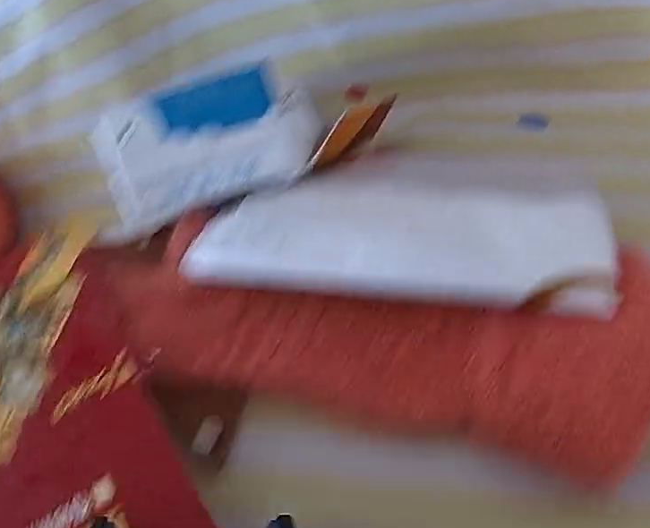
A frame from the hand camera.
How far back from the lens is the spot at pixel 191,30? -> It's 243 millimetres away.
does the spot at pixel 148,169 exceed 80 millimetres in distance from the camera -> yes
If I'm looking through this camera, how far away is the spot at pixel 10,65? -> Roughly 254 millimetres.
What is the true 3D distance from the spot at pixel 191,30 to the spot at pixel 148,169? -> My estimate is 100 millimetres.
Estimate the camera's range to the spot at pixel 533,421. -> Its depth is about 120 millimetres.
